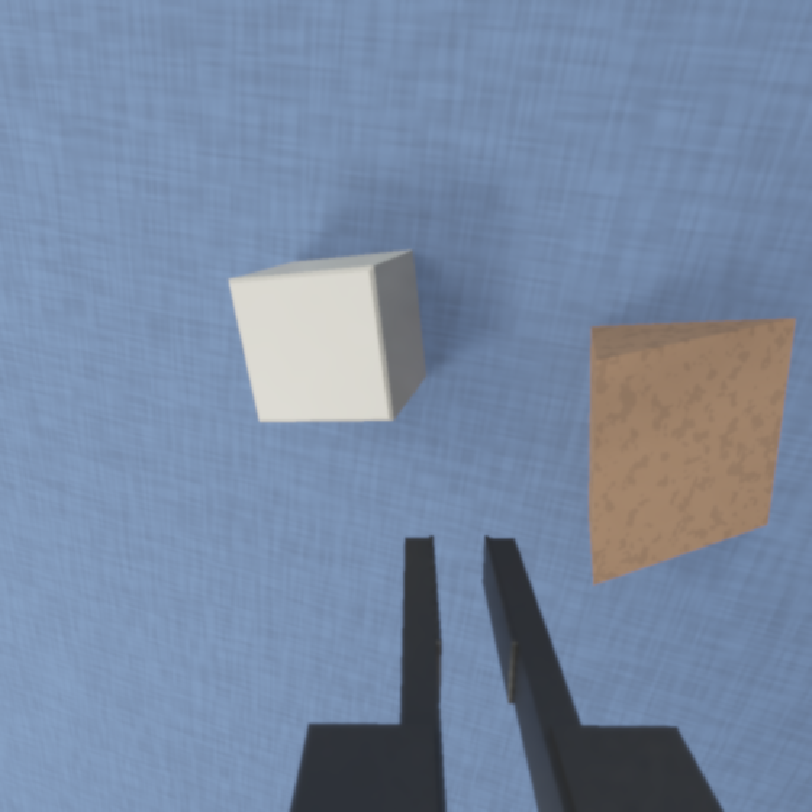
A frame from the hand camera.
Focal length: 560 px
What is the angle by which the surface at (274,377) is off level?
0 degrees.
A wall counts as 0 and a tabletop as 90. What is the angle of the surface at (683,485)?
55 degrees.
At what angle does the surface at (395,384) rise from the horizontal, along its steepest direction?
89 degrees.
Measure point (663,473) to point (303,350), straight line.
9.7cm.
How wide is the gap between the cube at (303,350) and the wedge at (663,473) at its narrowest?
4.8cm.
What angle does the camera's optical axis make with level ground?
64 degrees.
